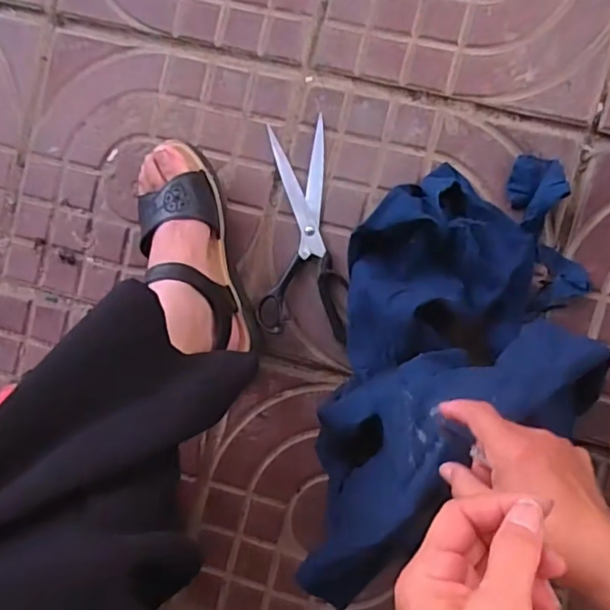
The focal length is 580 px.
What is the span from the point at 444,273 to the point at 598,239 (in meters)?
0.166

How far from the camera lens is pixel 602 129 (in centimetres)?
57.8

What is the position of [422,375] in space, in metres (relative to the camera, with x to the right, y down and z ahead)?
(0.105, 0.063, 0.509)

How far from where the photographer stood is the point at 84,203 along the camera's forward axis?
685 mm

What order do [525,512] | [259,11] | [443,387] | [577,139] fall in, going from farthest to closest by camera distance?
[259,11] → [577,139] → [443,387] → [525,512]

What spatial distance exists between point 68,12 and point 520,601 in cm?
72.5

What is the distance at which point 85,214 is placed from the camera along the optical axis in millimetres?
685

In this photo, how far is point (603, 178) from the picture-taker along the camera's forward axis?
57.4cm

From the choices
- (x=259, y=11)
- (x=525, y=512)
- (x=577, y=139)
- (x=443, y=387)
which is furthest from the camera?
(x=259, y=11)

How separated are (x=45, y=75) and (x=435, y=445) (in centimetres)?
59.2

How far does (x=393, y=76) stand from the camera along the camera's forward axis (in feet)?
2.017

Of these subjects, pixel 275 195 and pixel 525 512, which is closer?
pixel 525 512

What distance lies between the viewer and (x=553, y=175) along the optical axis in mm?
569

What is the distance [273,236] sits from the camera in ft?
2.100

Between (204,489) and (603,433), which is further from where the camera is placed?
(204,489)

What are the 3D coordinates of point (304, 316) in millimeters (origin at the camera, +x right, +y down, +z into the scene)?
(0, 13, 636)

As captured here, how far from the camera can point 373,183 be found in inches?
24.39

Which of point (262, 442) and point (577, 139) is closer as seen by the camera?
point (577, 139)

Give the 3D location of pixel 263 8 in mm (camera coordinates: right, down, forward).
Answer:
(-43, -316, 636)

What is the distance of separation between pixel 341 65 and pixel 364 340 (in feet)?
0.975

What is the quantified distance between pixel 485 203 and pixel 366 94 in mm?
172

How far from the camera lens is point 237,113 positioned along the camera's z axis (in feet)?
2.130

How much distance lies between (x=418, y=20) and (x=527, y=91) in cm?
13.4
